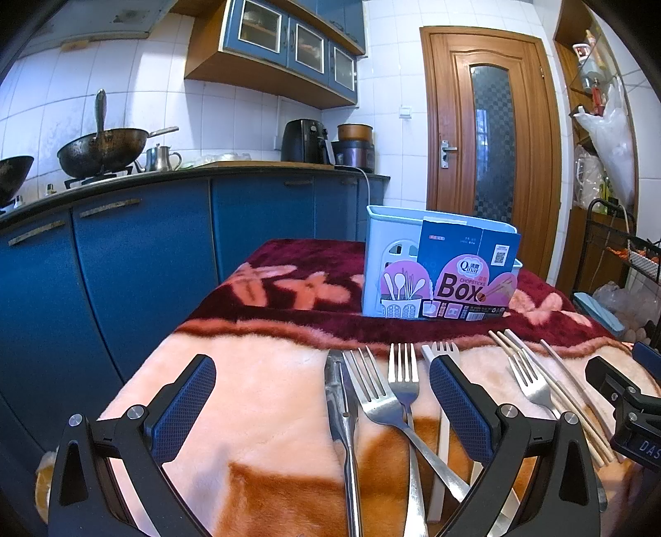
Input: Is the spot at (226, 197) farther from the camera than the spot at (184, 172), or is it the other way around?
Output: The spot at (226, 197).
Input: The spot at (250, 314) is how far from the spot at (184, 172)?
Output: 46.1 centimeters.
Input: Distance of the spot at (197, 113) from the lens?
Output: 89.6 centimeters.
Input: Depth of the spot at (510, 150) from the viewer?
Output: 103.7 centimeters.
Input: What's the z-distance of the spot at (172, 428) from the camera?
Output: 6.4 centimeters.
